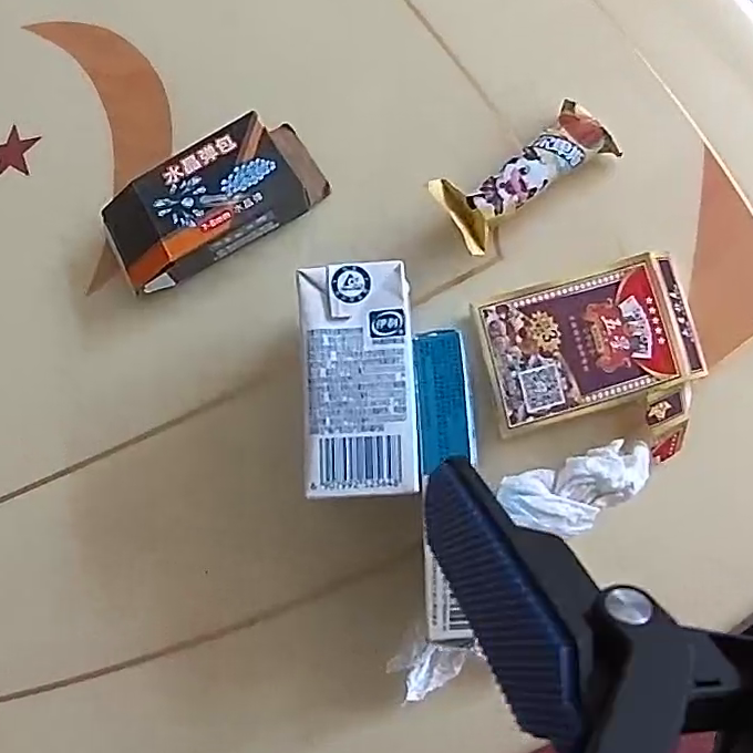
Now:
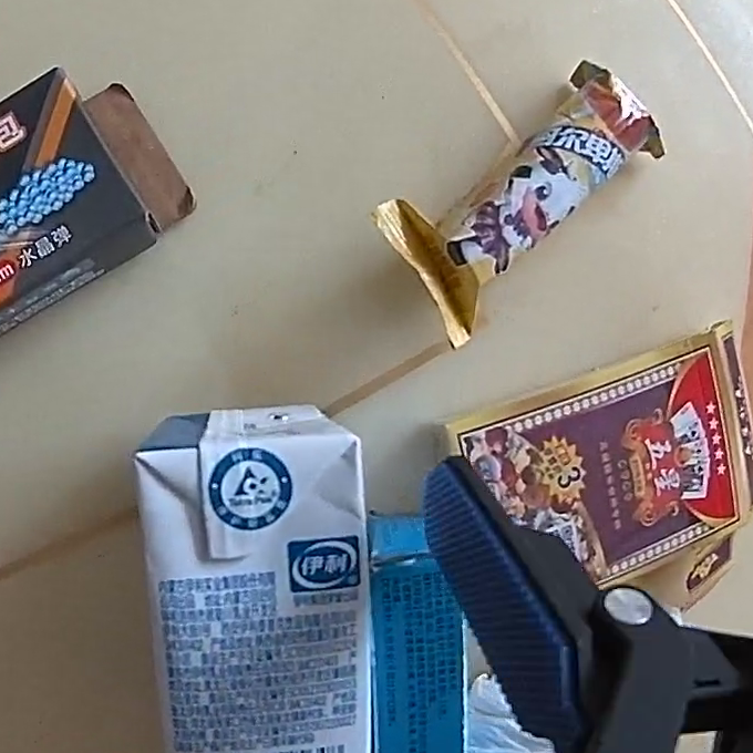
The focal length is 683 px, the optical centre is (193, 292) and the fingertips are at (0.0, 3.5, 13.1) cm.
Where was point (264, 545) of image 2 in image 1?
[357, 311]
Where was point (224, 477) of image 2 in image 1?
[338, 277]
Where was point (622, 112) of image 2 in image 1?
[581, 125]
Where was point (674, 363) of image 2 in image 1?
[620, 271]
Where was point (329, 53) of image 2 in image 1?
[408, 104]
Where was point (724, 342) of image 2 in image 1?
[659, 261]
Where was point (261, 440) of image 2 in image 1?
[357, 263]
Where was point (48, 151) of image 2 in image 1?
[249, 154]
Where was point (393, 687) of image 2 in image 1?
[427, 405]
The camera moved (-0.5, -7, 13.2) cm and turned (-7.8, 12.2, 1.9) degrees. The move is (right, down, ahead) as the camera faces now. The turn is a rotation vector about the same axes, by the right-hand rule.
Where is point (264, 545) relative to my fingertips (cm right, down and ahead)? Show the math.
Match in image 1: (357, 311)
Lens distortion: small
Corrected for the turn = (357, 311) rotated by (7.8, -12.2, -1.9) degrees = (208, 215)
Disparity in y = 215 − 545 = -330 px
Pixels from centre = 215 − 292 = -77 px
Depth = (focal length × move down − pixels from centre × move ahead) ÷ disparity = (683 × (-7) − (-77) × 13.2) ÷ (-330) = (-4781 − (-1016.4)) ÷ (-330) = -3764.6 ÷ (-330) = 11.4 cm
Right of the camera ≈ 1.2 cm
Down from the camera ≈ 4.4 cm
From the fingertips = (right, down, depth) − fingertips = (1.2, 4.4, 11.4) − (0.0, 3.5, 13.1) = (1.2, 0.9, -1.7) cm
Between the fingers? yes
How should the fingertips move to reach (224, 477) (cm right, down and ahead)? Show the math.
Match in image 1: (338, 277)
Lens distortion: small
Corrected for the turn = (338, 277) rotated by (7.8, -12.2, -1.9) degrees = (189, 182)
Disparity in y = 182 − 477 = -295 px
Pixels from centre = 182 − 292 = -110 px
Depth = (focal length × move down − pixels from centre × move ahead) ÷ disparity = (683 × (-7) − (-110) × 13.2) ÷ (-295) = (-4781 − (-1452)) ÷ (-295) = -3329 ÷ (-295) = 11.3 cm
Right of the camera = (x − centre x) × depth ÷ focal length = (224 − 193) × 11.3 ÷ 683 = 0.5 cm
Down from the camera = (y − centre y) × depth ÷ focal length = (477 − 292) × 11.3 ÷ 683 = 3.1 cm
From the fingertips = (right, down, depth) − fingertips = (0.5, 3.1, 11.3) − (0.0, 3.5, 13.1) = (0.5, -0.4, -1.8) cm
Between the fingers? yes
